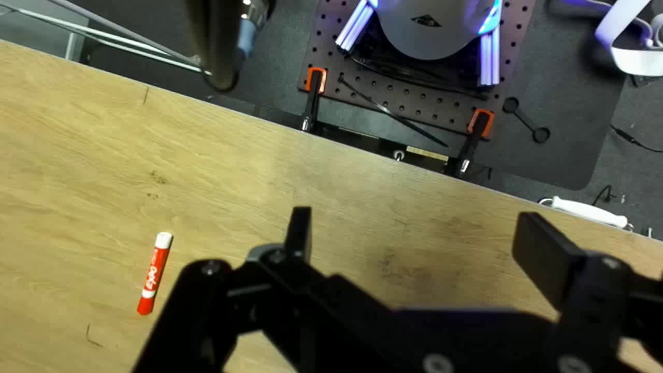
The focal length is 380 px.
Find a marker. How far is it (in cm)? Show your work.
Position in the image: (164, 237)
Endpoints: (143, 314), (165, 232)
Span in the image = √((165 - 143)² + (314 - 232)²) = 85 px
Real span ≈ 12.5 cm
Depth = focal length · real span / span in the image = 380 · 12.5 / 85 = 55.9 cm
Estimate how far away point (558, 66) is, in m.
0.556
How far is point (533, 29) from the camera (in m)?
0.555
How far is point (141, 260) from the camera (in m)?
0.540
